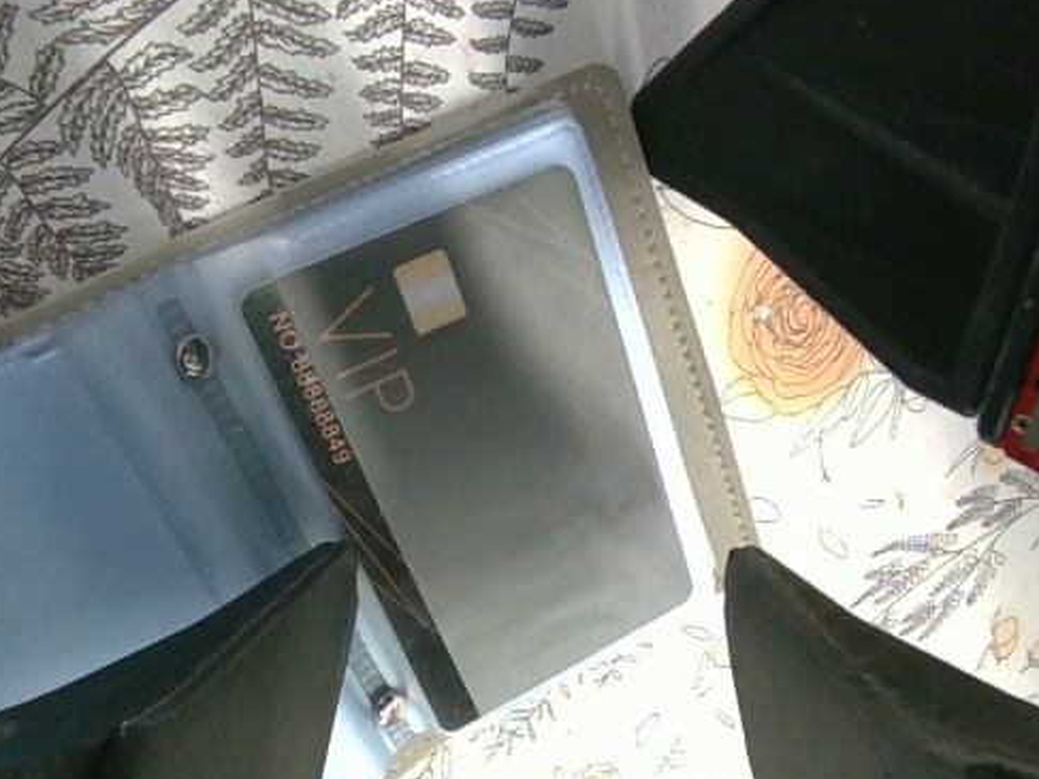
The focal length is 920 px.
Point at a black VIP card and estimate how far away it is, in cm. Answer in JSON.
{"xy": [440, 344], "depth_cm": 14.2}
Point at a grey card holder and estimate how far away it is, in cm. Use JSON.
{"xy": [389, 372], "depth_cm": 14.0}
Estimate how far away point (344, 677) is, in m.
0.143
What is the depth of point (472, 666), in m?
0.165
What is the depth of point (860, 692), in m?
0.086
